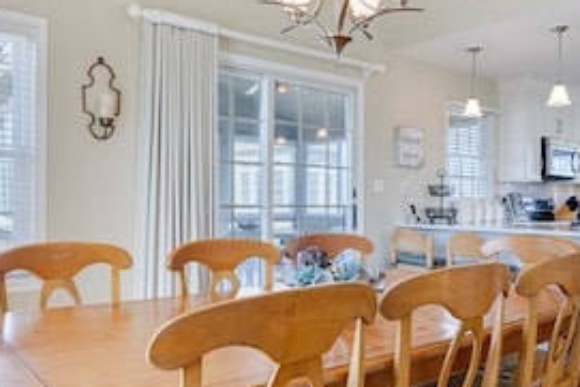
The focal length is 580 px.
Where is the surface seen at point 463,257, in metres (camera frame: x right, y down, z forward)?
(1.20, 0.44, 3.94)

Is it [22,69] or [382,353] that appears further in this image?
[22,69]

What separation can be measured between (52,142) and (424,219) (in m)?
3.19

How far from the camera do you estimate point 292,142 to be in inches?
174

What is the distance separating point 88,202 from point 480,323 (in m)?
2.55

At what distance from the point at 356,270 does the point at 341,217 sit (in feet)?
8.94

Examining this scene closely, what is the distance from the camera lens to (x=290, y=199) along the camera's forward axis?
4.39 m

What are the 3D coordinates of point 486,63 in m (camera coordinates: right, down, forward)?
(1.78, -1.17, 5.19)

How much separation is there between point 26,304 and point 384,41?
3365 millimetres

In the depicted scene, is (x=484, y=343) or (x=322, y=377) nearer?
(x=322, y=377)

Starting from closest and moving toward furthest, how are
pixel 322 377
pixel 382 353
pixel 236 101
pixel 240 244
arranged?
pixel 322 377
pixel 382 353
pixel 240 244
pixel 236 101

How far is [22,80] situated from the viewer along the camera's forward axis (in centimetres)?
322

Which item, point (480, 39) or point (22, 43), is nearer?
point (22, 43)

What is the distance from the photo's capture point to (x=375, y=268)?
4.91 metres

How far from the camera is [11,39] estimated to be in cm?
319

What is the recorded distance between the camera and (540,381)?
1.85m

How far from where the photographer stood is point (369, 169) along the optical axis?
15.8ft

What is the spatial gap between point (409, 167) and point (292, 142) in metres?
1.27

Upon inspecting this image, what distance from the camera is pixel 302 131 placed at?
4479mm

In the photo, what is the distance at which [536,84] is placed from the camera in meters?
5.88

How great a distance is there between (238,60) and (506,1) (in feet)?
6.06

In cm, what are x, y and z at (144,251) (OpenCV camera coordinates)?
(-86, 35, 351)

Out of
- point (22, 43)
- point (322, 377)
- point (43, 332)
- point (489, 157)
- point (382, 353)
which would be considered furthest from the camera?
point (489, 157)
